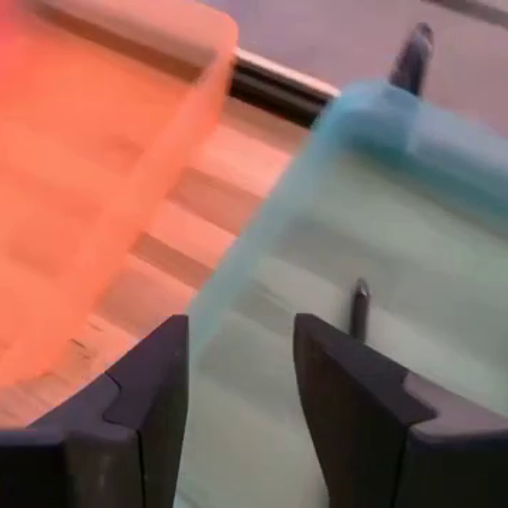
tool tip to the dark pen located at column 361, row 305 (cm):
18.5
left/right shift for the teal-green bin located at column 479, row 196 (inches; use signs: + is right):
6.6
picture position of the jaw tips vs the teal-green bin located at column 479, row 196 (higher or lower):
lower
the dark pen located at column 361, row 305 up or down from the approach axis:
down
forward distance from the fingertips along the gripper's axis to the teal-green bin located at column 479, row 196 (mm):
192
